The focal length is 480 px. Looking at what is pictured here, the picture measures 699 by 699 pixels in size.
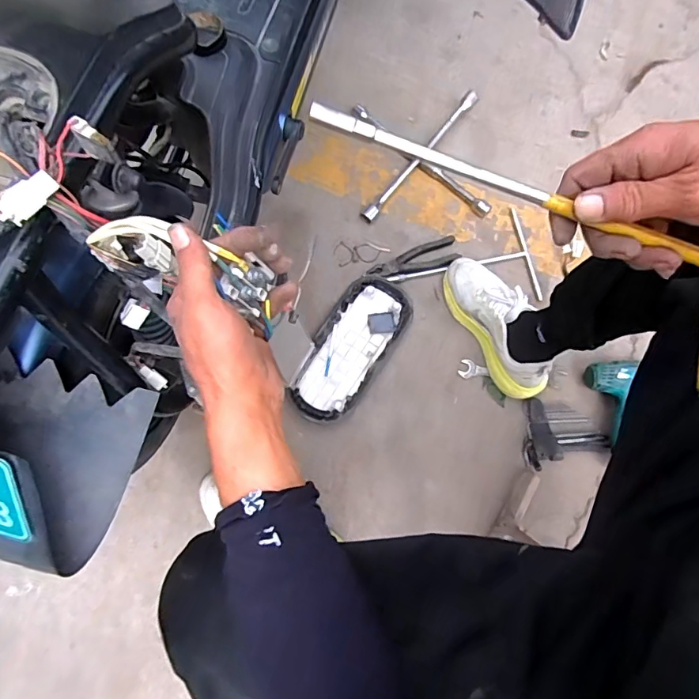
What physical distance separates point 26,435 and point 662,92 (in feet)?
4.225

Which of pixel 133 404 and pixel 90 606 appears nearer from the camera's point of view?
pixel 133 404

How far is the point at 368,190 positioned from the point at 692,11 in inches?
33.64

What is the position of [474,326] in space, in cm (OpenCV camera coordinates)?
(22.6, -4.2, 86.1)

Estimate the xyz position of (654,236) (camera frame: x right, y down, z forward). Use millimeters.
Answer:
(195, -72, 306)

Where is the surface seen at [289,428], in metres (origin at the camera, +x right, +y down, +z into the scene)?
(-0.104, 0.136, 0.831)

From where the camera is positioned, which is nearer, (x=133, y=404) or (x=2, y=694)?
(x=133, y=404)

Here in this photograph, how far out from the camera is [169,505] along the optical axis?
82.8 cm

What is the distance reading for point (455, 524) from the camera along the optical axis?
0.806m

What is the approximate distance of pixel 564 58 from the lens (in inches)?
40.42

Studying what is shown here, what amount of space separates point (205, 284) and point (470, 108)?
2.822 feet

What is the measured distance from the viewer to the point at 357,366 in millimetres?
846

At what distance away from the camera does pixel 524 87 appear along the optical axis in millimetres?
1012

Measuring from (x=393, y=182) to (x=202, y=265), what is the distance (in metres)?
0.738

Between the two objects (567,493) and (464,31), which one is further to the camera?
(464,31)

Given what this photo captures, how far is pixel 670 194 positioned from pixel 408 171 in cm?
73.8

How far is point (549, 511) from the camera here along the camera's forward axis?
0.800m

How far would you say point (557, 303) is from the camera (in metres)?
0.706

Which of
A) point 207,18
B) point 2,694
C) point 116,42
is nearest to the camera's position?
point 116,42

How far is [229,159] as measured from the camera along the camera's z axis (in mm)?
597

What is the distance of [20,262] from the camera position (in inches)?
12.44

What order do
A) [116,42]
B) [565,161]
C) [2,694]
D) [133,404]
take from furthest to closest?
[565,161] > [2,694] > [133,404] > [116,42]

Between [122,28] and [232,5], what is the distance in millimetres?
322
